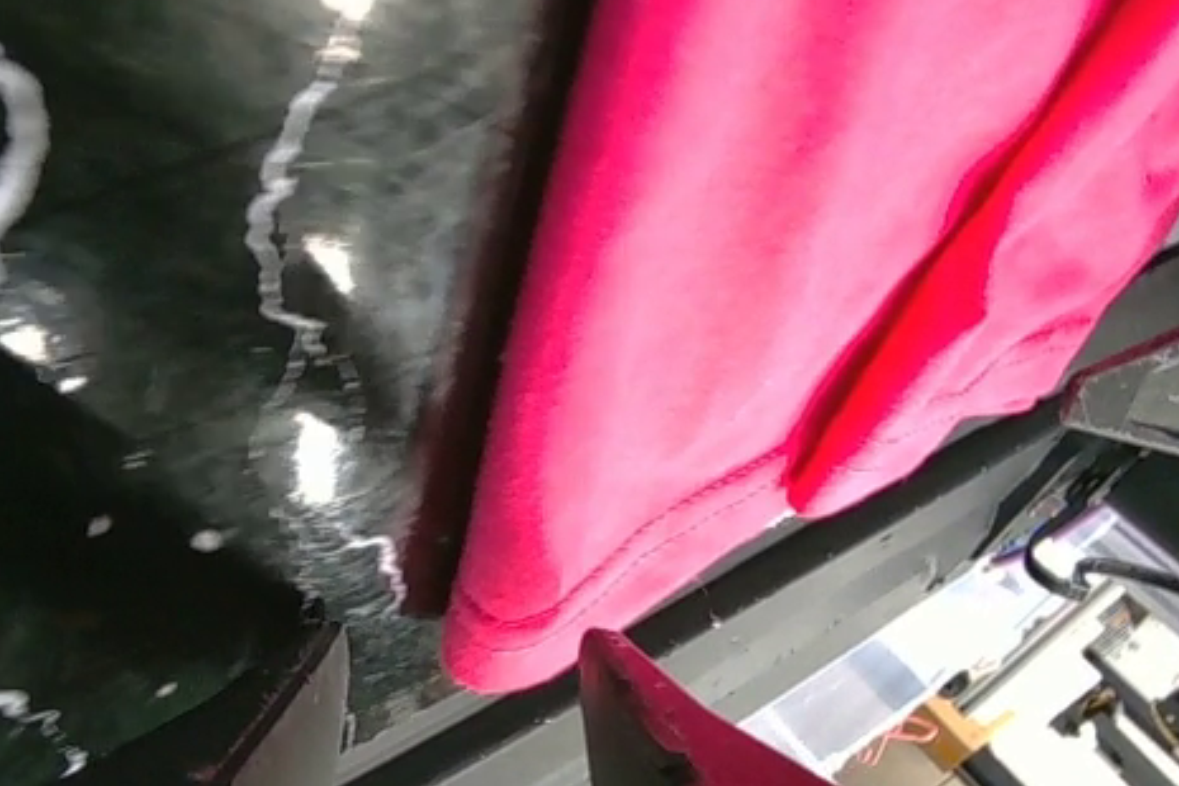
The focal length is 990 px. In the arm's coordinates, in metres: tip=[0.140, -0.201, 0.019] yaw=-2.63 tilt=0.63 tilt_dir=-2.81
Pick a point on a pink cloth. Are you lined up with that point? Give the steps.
Pink cloth: pixel (881, 138)
Going straight down, the gripper lands at: (405, 584)
Error right in the image ≈ 0.070 m
Error up in the image ≈ 0.057 m
Image right, in the arm's axes = (cos(yaw), sin(yaw)) = (cos(-2.63), sin(-2.63)) = (-0.872, -0.490)
Image up, in the arm's axes = (-sin(yaw), cos(yaw)) = (0.490, -0.872)
Move = error right × image right + error up × image up = 0.070 × (-0.872, -0.490) + 0.057 × (0.490, -0.872) = (-0.033, -0.084) m
Target = tip + move = (0.140, -0.201) + (-0.033, -0.084) = (0.107, -0.285) m
Length of the move = √((-0.033)² + (-0.084)²) = 0.090 m
Lined up (within 0.02 m)? 0.090 ≥ 0.02, so no
